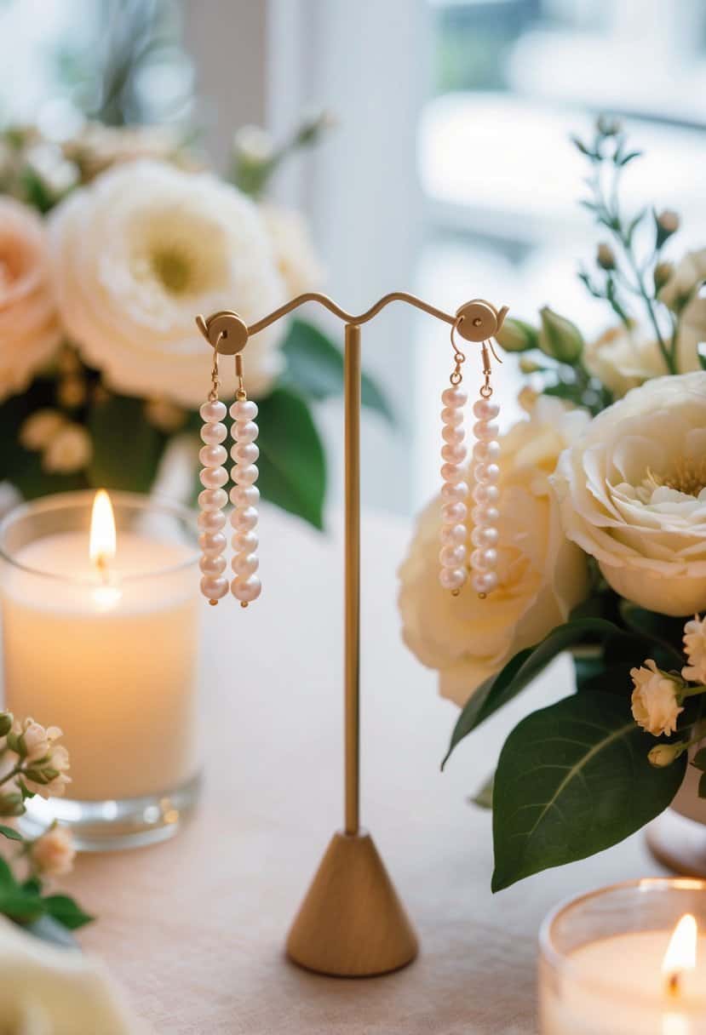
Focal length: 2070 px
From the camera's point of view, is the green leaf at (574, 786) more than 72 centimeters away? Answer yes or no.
no
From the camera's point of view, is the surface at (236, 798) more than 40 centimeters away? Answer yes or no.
yes
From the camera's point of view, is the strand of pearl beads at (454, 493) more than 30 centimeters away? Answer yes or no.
yes
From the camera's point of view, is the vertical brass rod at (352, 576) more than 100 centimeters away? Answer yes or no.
no
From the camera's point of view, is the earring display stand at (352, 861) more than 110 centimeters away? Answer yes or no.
no
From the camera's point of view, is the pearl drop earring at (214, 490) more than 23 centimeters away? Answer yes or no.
yes
